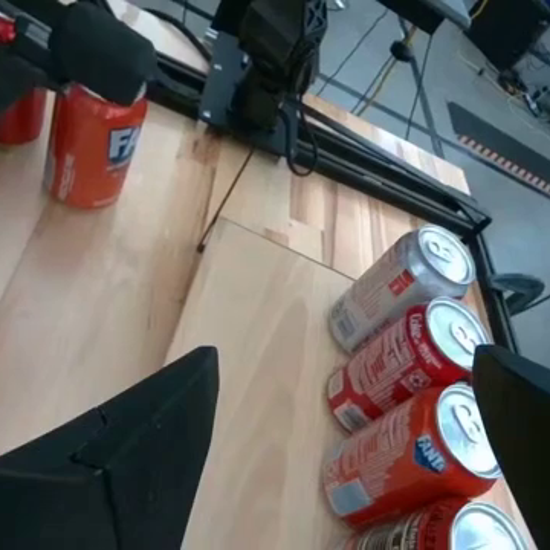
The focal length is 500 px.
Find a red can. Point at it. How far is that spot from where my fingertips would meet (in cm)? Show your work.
Where the fingertips would meet: pixel (353, 362), depth ≈ 10.9 cm
Red can: pixel (419, 356), depth ≈ 31.0 cm
Ahead = object depth - fingertip depth = 31.0 - 10.9 = 20.1 cm
Right of the fingertips ≈ 6.1 cm
Down from the fingertips ≈ 3.1 cm
Total distance = sqrt(ahead^2 + right^2 + down^2) = sqrt(20.1^2 + 6.1^2 + 3.1^2) = 21.2 cm
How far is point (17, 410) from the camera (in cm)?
32.1
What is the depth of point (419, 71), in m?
3.336
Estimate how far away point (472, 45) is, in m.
4.269
